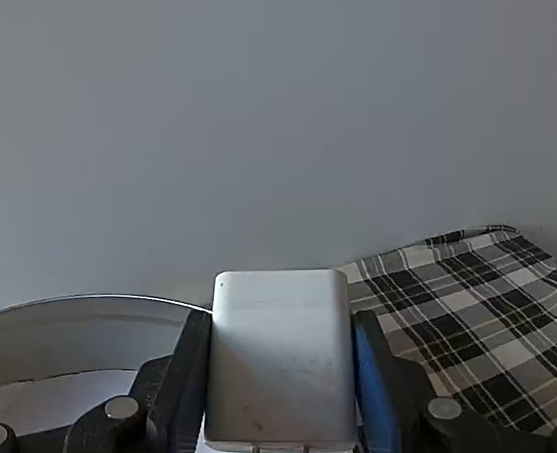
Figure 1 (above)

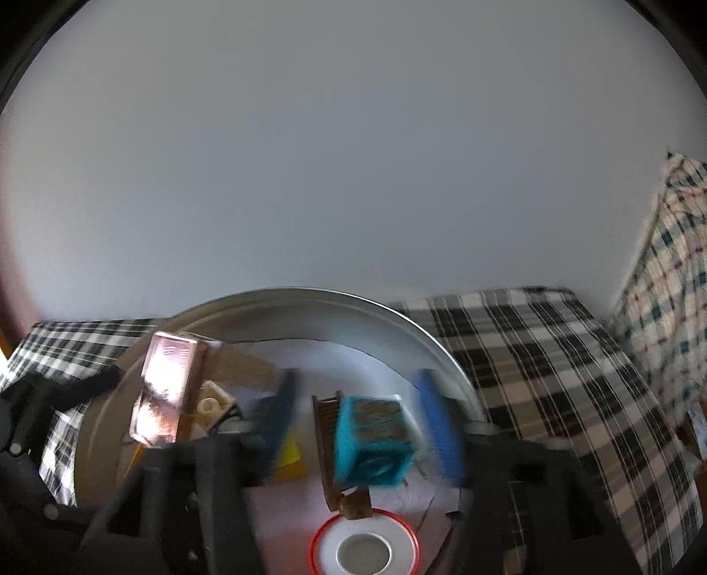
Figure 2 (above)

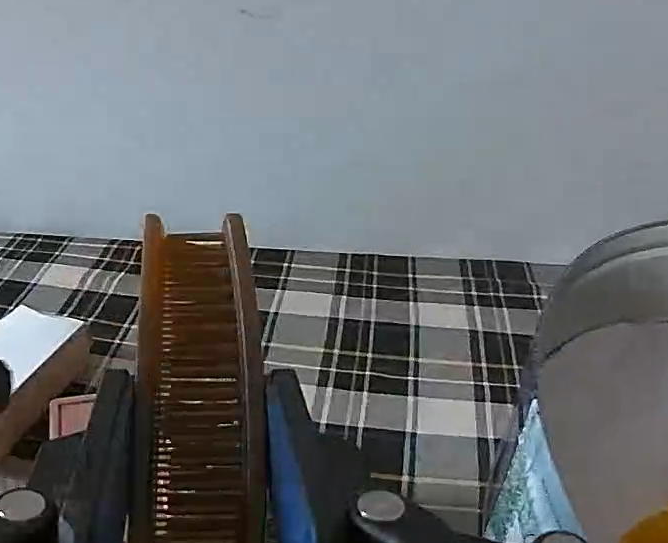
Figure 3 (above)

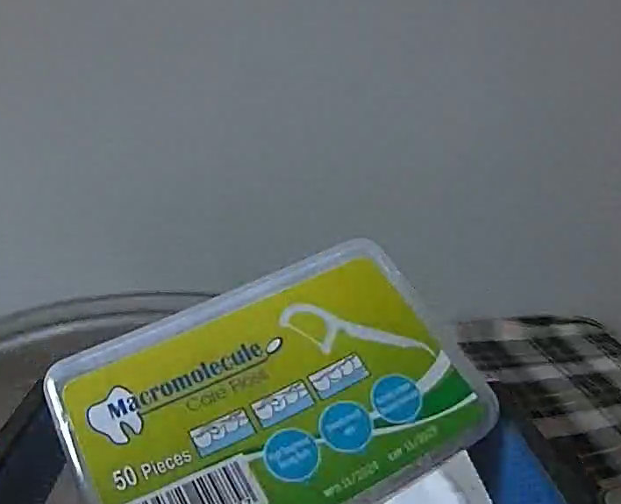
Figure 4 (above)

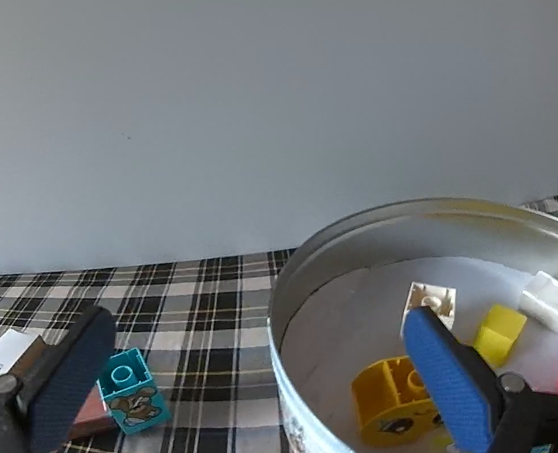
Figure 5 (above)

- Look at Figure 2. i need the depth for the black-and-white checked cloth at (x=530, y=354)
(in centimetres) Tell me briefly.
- Roughly 24.0 centimetres.
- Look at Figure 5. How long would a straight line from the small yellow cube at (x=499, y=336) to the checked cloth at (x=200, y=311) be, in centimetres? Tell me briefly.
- About 23.2 centimetres, straight-line.
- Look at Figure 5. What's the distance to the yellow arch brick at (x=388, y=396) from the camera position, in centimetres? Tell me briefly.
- 14.6 centimetres from the camera.
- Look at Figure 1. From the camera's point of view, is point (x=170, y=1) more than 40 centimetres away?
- no
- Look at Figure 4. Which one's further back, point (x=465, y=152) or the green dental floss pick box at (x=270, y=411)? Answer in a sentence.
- Point (x=465, y=152) is further away.
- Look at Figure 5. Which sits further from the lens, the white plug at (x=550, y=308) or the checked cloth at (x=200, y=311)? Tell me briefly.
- The checked cloth, by depth.
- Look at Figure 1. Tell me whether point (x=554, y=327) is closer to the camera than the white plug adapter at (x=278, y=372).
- no
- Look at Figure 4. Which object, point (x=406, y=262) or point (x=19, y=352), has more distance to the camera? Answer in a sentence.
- Point (x=406, y=262) is farther.
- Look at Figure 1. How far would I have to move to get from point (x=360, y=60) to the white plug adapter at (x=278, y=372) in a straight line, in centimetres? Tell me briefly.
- Close to 27.4 centimetres.
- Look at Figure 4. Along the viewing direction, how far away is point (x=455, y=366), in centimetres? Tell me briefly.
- Estimated at 9.8 centimetres.
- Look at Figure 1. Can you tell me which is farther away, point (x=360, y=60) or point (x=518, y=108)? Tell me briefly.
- Point (x=518, y=108), I'd say.
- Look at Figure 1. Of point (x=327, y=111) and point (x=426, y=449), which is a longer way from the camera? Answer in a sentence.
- I think point (x=327, y=111).
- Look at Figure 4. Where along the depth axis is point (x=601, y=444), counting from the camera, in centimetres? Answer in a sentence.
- Its depth is about 31.1 centimetres.
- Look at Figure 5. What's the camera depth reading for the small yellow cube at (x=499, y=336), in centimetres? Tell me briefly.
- Close to 18.4 centimetres.
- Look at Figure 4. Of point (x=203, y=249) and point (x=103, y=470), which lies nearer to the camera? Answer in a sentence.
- Point (x=103, y=470) is closer to the camera.
